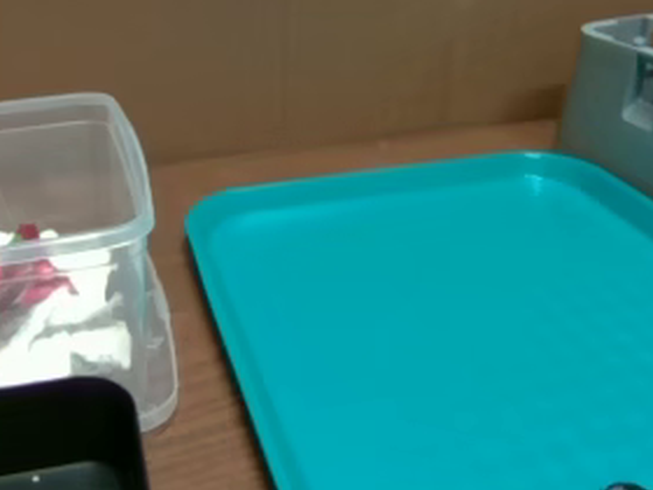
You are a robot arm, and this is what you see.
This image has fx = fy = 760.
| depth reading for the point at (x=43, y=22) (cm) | 53.7 |
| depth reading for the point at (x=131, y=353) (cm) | 32.7 |
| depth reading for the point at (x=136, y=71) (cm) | 57.6 |
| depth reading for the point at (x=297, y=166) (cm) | 61.6 |
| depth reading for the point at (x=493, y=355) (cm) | 40.3 |
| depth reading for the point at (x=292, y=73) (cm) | 61.7 |
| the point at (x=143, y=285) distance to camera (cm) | 31.6 |
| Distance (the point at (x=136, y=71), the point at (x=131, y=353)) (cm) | 31.5 |
